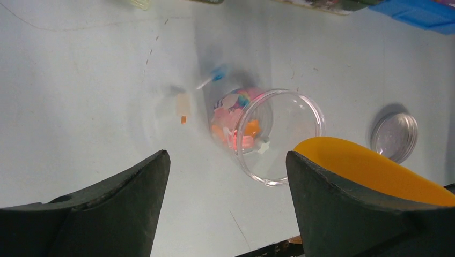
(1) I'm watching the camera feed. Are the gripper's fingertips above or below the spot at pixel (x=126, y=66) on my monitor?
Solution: The gripper's fingertips appear below the spot at pixel (x=126, y=66) in the frame.
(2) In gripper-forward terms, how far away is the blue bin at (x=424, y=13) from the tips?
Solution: 0.202 m forward.
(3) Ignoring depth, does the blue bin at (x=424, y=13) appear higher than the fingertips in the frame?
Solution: Yes.
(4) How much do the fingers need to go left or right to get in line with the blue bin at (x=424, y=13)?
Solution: Something like 0.240 m right.
